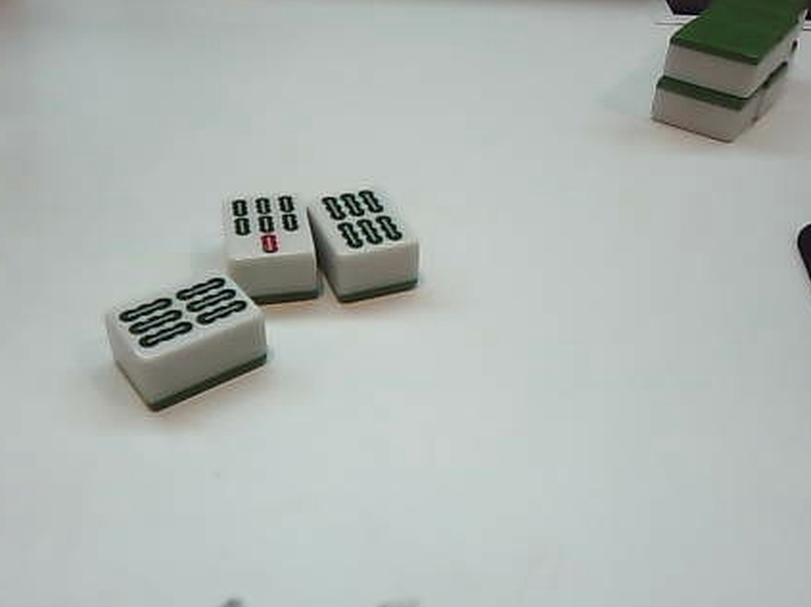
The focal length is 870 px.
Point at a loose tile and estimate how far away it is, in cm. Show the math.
Location: (269, 270)
Edge pixels: (227, 253), (313, 243)
Size in pixels = sqrt((313 - 227)^2 + (253 - 243)^2) = 87 px
True size: about 3.1 cm
Distance from the camera = focal length * true size / size in pixels = 870 * 3.1 / 87 = 31.0 cm
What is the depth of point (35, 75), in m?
0.495
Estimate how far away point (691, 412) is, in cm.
28.6
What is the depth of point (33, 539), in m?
0.243
